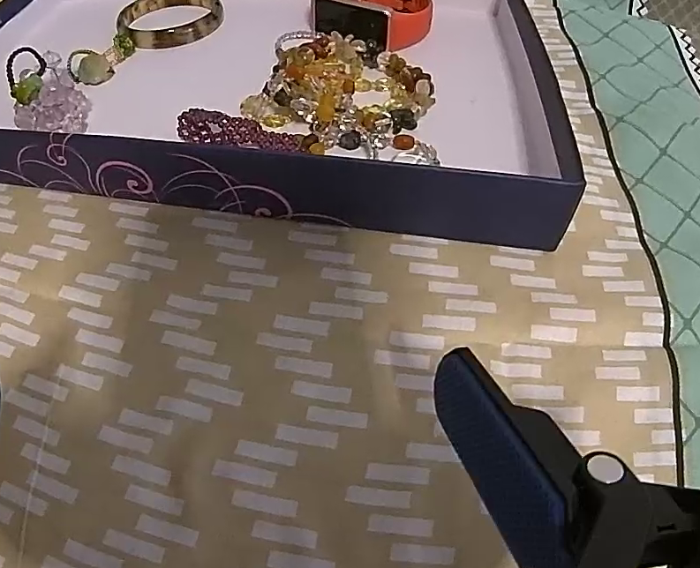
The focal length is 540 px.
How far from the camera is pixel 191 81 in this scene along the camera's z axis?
0.771 feet

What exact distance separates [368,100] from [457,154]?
47mm

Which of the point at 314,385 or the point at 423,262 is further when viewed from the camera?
the point at 423,262

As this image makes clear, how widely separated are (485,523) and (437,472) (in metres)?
0.020

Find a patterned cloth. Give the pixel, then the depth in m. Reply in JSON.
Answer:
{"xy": [256, 387], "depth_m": 0.149}

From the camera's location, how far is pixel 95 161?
17.3 centimetres

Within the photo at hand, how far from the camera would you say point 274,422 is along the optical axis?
0.469 ft

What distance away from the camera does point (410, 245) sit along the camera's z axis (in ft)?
0.599

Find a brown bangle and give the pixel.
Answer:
[169,21]

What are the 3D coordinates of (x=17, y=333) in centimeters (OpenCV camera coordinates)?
(-10.5, 1.9, 15.1)

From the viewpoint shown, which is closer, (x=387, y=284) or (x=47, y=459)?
(x=47, y=459)

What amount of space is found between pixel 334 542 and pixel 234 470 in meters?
0.033

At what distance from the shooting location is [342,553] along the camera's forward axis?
12.3 cm

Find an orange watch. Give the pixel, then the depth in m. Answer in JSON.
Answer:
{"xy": [375, 12], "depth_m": 0.236}

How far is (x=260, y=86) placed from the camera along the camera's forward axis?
0.762ft

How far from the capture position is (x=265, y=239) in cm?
18.1

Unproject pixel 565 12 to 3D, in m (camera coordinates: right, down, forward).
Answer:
(0.143, -0.157, 0.288)

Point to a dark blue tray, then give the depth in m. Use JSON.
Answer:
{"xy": [238, 184], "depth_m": 0.174}

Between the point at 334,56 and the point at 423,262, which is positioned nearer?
the point at 423,262

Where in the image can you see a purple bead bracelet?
[238, 129]

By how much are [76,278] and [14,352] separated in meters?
0.034

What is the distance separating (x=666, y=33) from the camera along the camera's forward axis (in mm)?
280
